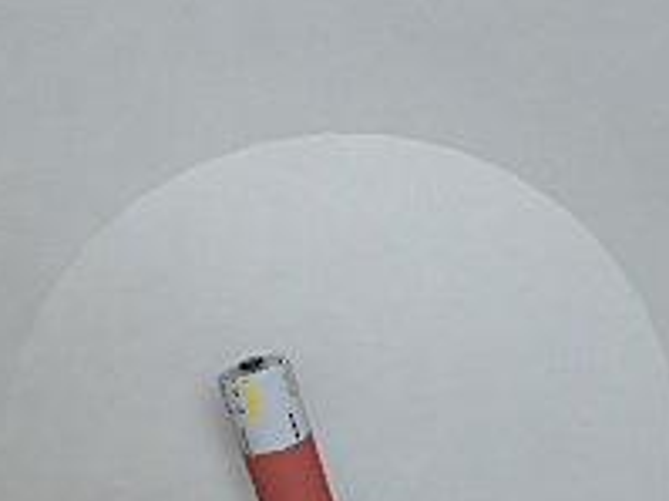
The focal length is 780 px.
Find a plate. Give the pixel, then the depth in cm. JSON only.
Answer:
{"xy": [455, 294], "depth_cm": 15.4}

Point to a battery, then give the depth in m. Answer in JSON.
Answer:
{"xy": [287, 479], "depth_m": 0.141}

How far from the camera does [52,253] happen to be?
149mm

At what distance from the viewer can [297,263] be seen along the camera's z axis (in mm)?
152

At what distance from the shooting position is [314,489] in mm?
143

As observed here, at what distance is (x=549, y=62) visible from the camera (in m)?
0.144
